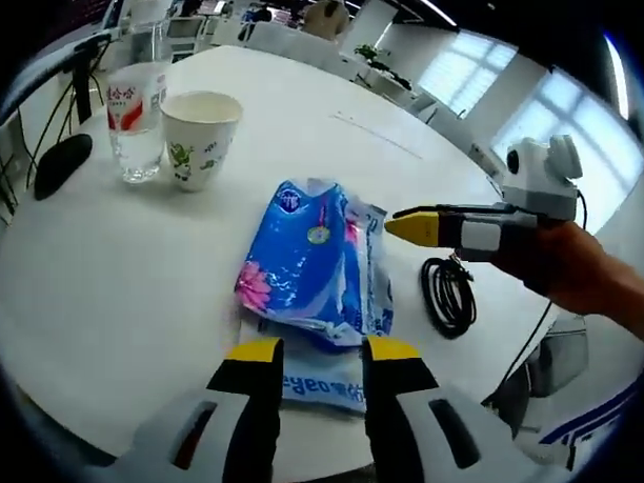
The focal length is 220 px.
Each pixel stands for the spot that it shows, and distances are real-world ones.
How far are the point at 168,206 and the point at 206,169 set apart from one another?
0.049 m

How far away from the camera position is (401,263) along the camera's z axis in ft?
0.826

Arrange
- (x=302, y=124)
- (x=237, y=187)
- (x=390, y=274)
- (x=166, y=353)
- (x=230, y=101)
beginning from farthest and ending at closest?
(x=302, y=124) → (x=390, y=274) → (x=237, y=187) → (x=230, y=101) → (x=166, y=353)

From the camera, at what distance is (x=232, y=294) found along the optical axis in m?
0.152

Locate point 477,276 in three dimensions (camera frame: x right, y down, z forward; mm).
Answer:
(280, 62, 327)

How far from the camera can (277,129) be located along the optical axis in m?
0.306

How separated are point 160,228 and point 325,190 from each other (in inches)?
5.97

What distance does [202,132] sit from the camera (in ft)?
0.433

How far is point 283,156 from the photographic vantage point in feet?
0.893

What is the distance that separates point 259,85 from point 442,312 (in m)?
0.549

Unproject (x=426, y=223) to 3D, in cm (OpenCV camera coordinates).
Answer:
(8.6, -1.5, 16.9)

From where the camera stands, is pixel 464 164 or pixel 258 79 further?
pixel 464 164

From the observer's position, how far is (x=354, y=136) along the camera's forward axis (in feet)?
1.346

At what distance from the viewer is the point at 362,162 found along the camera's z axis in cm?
35.3

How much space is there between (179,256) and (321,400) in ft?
0.477

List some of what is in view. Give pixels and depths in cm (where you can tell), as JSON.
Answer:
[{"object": "white counter", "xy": [117, 307]}, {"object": "blue tissue pack", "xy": [315, 263], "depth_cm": 16.1}]

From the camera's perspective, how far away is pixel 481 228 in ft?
0.447

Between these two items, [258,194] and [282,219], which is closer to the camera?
[282,219]
